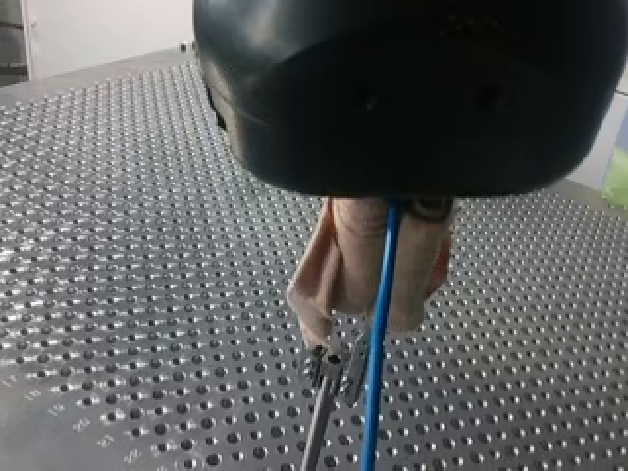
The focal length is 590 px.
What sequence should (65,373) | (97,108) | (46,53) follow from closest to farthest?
(65,373), (97,108), (46,53)

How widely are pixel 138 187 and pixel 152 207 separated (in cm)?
4.0

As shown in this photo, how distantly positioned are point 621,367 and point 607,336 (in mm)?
41

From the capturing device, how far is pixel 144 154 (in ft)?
2.218

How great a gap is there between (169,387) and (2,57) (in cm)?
228.6

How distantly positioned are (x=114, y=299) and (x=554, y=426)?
344 millimetres

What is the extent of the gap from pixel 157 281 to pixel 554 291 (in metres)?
0.372

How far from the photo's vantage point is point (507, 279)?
57.6cm

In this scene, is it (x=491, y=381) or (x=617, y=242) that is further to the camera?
(x=617, y=242)

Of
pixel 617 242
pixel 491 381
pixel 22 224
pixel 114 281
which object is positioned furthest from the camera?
pixel 617 242

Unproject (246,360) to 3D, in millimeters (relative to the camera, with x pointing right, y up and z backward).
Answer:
(-49, -91, -435)

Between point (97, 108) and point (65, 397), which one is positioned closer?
point (65, 397)

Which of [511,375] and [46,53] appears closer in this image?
[511,375]

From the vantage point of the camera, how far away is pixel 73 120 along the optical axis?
71.6 cm

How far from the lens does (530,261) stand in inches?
24.12

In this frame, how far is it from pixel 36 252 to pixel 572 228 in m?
0.563

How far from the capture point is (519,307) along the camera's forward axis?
1.775 feet

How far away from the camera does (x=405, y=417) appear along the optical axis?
41.0 centimetres

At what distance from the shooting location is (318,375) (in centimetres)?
27.9

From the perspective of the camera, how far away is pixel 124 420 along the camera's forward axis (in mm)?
376

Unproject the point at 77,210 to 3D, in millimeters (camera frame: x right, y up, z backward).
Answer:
(-216, 22, -562)

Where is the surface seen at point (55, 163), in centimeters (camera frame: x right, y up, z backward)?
(-26.1, 7.2, -62.6)

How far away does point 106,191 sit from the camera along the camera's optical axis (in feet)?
1.964
